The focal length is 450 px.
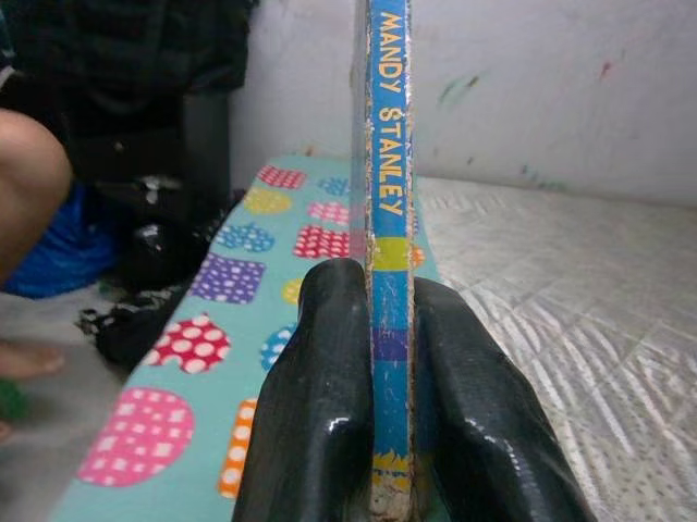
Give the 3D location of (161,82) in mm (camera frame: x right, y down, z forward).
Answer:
(-431, -398, 987)

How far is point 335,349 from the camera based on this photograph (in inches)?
2.53

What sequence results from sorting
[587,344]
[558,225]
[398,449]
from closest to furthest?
[398,449] → [587,344] → [558,225]

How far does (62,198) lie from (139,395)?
0.366 meters

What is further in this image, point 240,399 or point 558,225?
point 558,225

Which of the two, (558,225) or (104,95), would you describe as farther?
(558,225)

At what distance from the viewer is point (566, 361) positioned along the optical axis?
2.375 feet

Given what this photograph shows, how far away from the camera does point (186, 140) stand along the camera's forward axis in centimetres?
108.5

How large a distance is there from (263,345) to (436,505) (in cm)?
63.8

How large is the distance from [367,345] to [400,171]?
3.1cm

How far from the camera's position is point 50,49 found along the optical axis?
963 millimetres

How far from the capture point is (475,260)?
0.991 metres

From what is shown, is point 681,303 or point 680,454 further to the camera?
point 681,303

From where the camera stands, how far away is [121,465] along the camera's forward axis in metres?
0.483

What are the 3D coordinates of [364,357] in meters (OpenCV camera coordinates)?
(0.001, 0.014, 0.065)

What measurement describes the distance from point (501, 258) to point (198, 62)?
81.4cm

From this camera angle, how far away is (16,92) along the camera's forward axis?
1024 mm

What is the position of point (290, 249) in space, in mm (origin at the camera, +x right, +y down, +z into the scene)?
(-135, -22, 932)

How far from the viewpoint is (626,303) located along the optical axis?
35.60 inches

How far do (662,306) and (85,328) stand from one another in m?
1.399

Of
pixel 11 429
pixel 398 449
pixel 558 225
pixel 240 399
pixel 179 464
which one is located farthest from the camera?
pixel 558 225

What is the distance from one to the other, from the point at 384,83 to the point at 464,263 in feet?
3.025

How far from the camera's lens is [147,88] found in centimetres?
99.4
